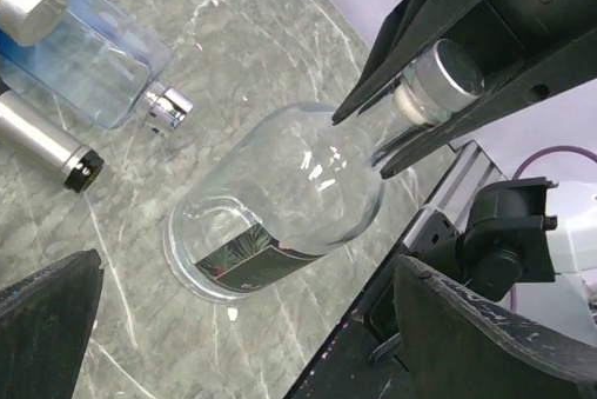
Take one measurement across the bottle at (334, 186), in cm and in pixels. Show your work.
Physical span ~ 8.1 cm
Opposite edges: (290, 106), (360, 232)
Span in pixels = sqrt((360 - 290)**2 + (232 - 106)**2) = 144 px
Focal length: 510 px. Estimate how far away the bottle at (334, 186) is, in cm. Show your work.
Depth = focal length * physical span / span in pixels = 510 * 8.1 / 144 = 28.7 cm
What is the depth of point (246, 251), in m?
0.311
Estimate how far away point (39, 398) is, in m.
0.110
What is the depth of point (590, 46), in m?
0.209
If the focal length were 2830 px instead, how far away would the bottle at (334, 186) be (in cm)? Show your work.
Depth = focal length * physical span / span in pixels = 2830 * 8.1 / 144 = 159.2 cm
